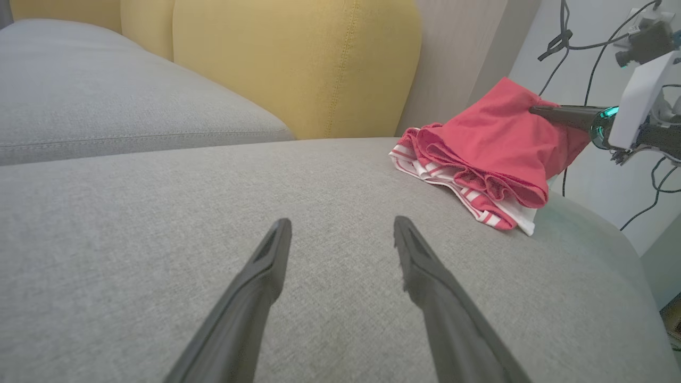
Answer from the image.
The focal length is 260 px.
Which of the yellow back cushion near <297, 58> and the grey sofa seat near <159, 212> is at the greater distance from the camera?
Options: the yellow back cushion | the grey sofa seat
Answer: the yellow back cushion
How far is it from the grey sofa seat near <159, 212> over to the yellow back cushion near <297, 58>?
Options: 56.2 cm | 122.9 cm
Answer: 56.2 cm
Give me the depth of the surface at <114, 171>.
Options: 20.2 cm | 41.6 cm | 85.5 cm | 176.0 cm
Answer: 20.2 cm
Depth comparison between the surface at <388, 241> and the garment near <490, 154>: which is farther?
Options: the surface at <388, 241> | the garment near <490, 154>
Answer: the garment near <490, 154>
